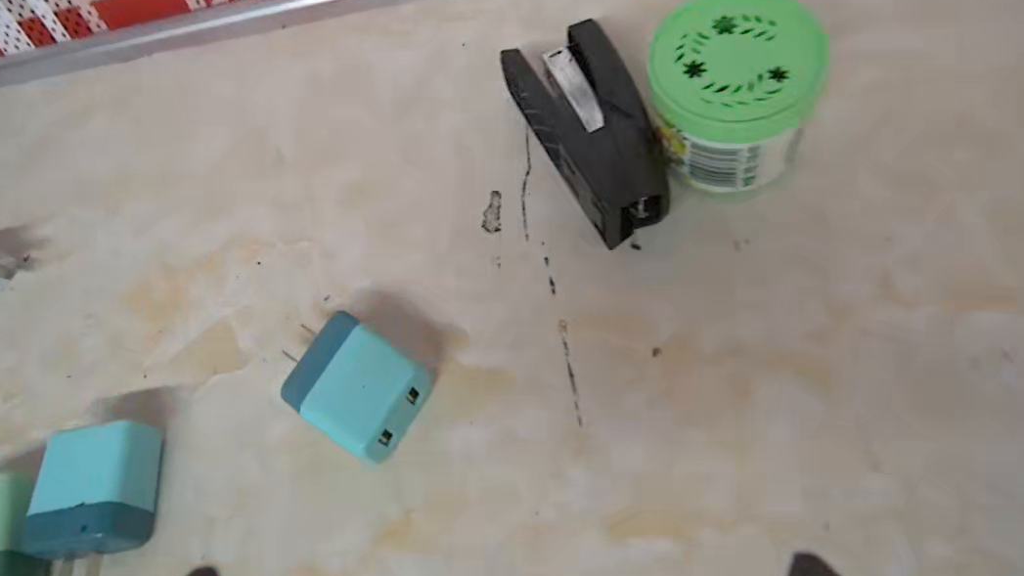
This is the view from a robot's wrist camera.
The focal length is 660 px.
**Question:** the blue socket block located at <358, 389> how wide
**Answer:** 0.050 metres.

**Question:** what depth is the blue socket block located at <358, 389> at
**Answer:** 0.255 metres.

